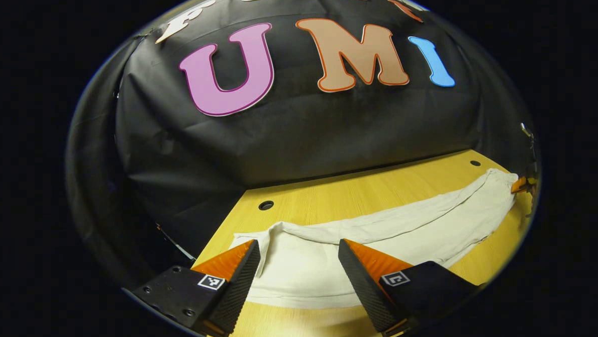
The surface at (287, 238) is at a depth of 30 centimetres.
In this image, the depth of the surface at (374, 275) is roughly 7 centimetres.
Along the camera's viewing axis, the tabletop at pixel (266, 205) is 50 centimetres out.
The distance from the camera to the surface at (337, 232) is 29 centimetres.
